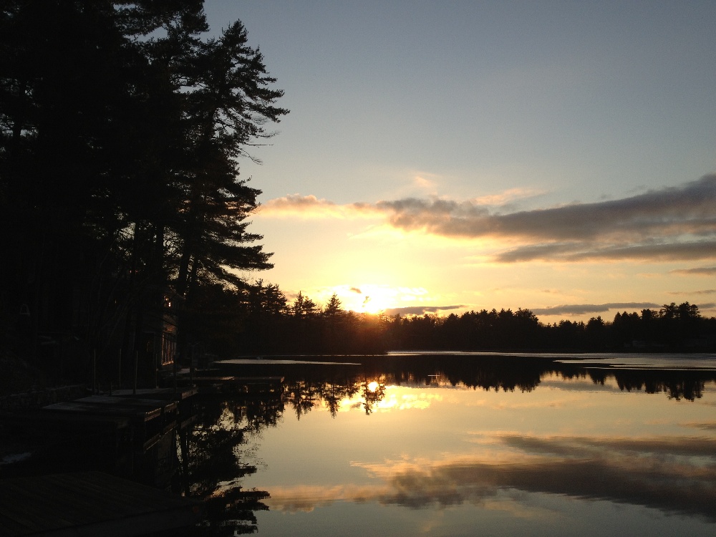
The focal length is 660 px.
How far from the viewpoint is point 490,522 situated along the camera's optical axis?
37.4 ft

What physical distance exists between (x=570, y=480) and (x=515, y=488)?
154 centimetres

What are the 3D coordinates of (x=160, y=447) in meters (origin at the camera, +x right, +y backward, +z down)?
(-5.76, -19.16, 5.20)

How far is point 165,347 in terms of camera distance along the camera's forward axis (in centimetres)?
4719

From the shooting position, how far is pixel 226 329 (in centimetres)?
4369

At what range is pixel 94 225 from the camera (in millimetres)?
27219

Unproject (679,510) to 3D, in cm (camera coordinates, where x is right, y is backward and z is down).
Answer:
(594, -1218, 447)

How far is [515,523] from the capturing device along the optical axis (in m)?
11.4

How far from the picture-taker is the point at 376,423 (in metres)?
23.9

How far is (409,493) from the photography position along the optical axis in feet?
43.9

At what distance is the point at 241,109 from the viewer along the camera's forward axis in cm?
3666

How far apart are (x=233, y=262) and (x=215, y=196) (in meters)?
5.65

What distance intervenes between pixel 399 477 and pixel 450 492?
1.77 metres

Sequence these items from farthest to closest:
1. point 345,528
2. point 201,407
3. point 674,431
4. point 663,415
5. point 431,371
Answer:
point 431,371 → point 201,407 → point 663,415 → point 674,431 → point 345,528

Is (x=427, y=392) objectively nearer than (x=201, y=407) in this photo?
No

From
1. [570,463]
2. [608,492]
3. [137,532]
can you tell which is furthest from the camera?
[570,463]

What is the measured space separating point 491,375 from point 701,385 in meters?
15.4

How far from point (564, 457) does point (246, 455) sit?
8342 mm

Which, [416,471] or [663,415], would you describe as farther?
[663,415]

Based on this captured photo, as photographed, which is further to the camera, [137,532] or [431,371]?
[431,371]

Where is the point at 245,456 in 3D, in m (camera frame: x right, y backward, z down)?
(-2.99, -17.47, 4.99)

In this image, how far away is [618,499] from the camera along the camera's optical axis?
42.2 ft

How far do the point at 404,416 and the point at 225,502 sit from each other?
1418 cm
